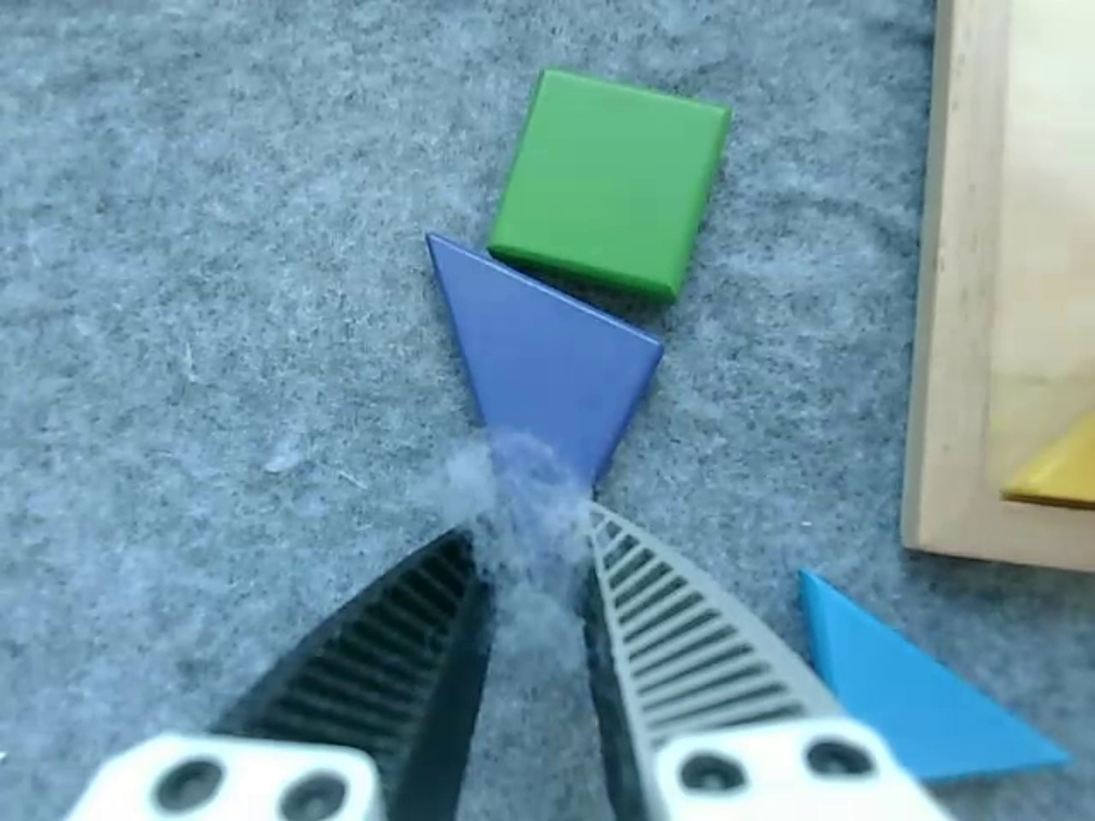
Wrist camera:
1. Which object has less sideways clearance from the picture's left border, the light blue triangle at <945, 727> or the flat-lying dark blue triangle at <560, 372>?
the flat-lying dark blue triangle
2. Viewed from the camera, which direction does the light blue triangle at <945, 727> move if it trades places with the green square: right or left?
left
